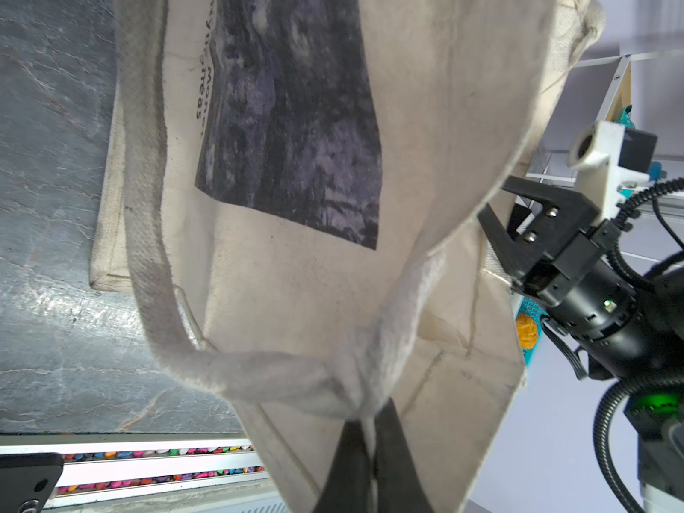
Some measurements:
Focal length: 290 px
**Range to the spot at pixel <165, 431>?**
Roughly 0.325 m from the viewpoint.

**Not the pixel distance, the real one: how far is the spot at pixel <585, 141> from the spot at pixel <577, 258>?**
Around 0.101 m.

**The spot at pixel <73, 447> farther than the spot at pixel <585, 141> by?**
The spot at pixel <73, 447> is farther by 0.064 m.

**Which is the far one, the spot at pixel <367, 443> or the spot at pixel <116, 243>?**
The spot at pixel <116, 243> sits farther back.

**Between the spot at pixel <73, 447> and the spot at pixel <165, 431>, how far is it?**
Somewhere around 0.071 m.

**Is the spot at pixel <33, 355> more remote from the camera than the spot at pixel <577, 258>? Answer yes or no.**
yes

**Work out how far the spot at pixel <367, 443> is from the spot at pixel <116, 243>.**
0.271 m or so.

